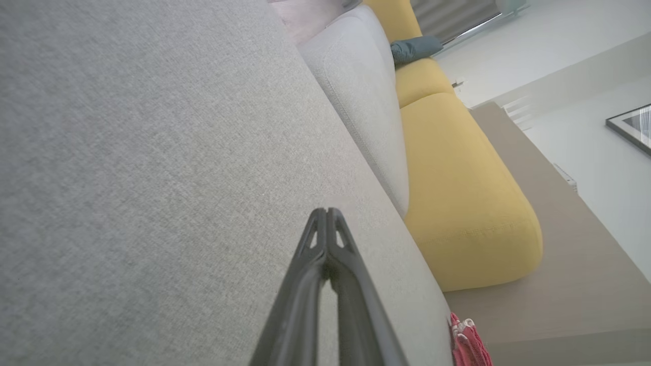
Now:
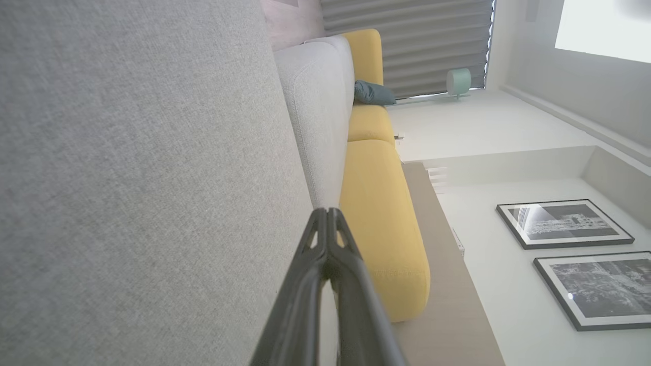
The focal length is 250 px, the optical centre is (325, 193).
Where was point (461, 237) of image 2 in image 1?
[568, 171]
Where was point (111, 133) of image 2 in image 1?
[157, 140]
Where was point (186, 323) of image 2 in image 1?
[273, 299]
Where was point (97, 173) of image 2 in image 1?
[155, 176]
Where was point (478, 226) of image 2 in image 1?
[588, 151]
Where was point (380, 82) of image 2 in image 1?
[418, 34]
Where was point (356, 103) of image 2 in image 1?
[398, 66]
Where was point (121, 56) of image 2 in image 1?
[146, 74]
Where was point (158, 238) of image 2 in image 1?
[225, 224]
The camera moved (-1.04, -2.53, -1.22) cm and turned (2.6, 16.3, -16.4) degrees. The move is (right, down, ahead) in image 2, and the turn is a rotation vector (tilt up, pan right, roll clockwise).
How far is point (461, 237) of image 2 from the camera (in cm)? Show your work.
Same point in image 1: (568, 171)
Lens distortion: too large to triangulate
Estimated depth: about 161.9 cm
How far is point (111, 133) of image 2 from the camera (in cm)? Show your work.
Same point in image 1: (157, 140)
Lens distortion: too large to triangulate
Estimated depth: about 12.3 cm
